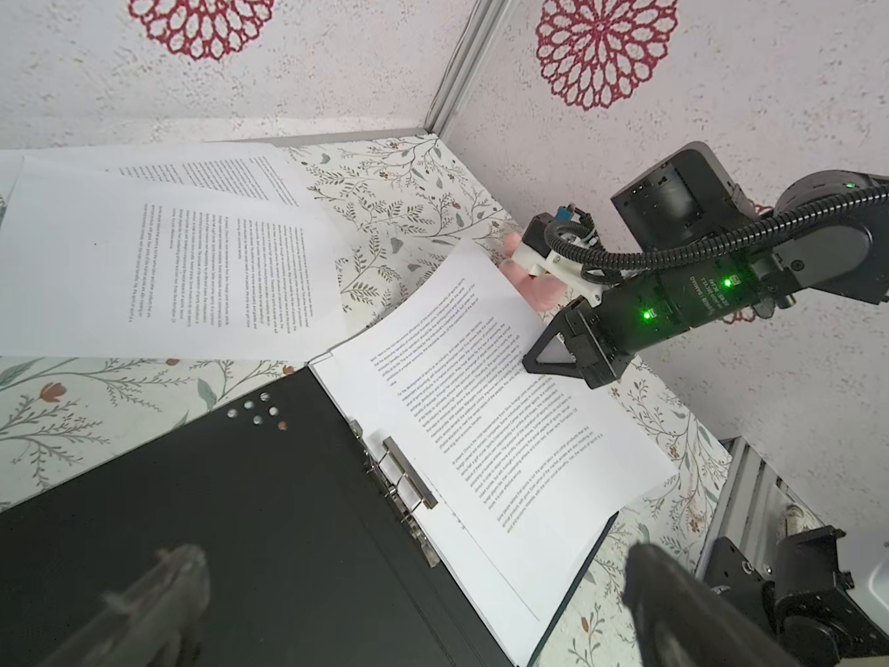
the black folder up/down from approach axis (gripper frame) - 9.4 inches down.
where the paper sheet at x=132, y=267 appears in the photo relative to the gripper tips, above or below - Above.
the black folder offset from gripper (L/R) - 2.4 inches to the left.
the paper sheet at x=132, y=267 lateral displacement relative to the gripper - 10.5 inches to the left.
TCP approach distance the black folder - 5.1 inches.
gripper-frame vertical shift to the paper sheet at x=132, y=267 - 2.1 inches down.
